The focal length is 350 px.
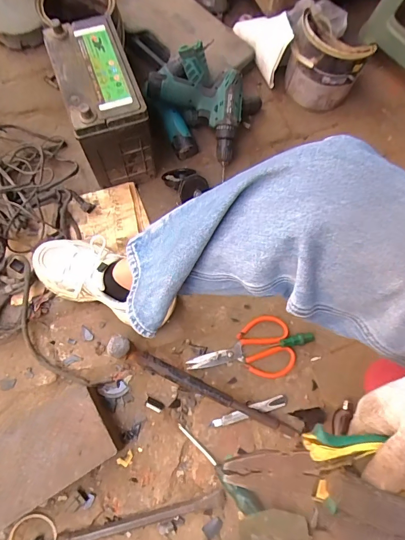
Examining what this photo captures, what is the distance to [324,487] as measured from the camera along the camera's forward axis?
0.928 feet

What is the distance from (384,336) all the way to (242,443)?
384 mm

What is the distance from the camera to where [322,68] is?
2.281 ft

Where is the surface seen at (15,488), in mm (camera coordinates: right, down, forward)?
(-276, 322, 523)

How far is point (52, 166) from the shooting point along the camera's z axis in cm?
69.6

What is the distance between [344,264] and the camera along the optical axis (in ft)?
0.947

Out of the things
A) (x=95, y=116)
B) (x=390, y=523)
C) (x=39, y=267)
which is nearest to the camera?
(x=390, y=523)

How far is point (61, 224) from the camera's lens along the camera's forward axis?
67.4 centimetres

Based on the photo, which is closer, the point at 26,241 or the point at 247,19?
the point at 26,241

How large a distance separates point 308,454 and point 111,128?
20.00 inches

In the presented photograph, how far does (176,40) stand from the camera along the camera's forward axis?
27.86 inches

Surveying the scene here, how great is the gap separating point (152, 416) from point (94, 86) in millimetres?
550

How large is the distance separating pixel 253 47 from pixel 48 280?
63.0 cm

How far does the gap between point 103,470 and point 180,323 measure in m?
0.273

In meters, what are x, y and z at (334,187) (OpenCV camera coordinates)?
(0.100, -0.063, 0.271)

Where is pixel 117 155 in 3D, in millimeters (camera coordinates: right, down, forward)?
(-148, -198, 616)

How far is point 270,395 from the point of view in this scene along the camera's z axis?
25.39 inches

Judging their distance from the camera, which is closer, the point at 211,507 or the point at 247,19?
the point at 211,507

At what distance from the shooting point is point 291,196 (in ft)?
0.927

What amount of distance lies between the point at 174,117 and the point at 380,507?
26.42 inches

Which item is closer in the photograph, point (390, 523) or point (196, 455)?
point (390, 523)

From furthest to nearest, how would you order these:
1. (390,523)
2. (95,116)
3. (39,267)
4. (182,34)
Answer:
(182,34) → (39,267) → (95,116) → (390,523)

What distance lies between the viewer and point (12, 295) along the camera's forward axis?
2.108 feet
